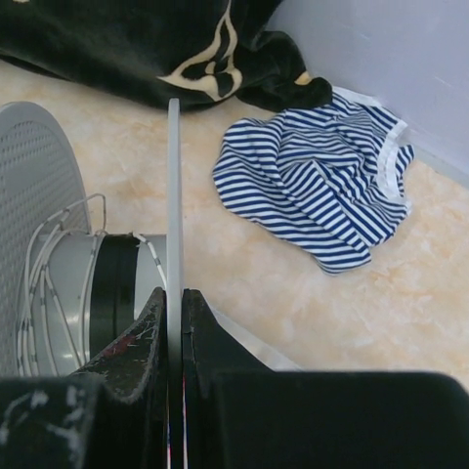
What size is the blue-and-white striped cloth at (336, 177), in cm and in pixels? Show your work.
Physical size ~ 22.2 cm
Edges: (245, 119), (403, 219)
Size in pixels = sqrt((403 - 245)**2 + (219 - 119)**2) = 187 px
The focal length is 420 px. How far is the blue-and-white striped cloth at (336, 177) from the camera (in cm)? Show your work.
Distance = focal length * physical size / size in pixels = 420 * 22.2 / 187 = 49.9 cm
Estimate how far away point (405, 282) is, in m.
0.505
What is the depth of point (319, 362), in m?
0.471
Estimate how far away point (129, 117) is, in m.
0.558
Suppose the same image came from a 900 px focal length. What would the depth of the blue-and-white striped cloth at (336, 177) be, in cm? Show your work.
Distance = focal length * physical size / size in pixels = 900 * 22.2 / 187 = 106.8 cm
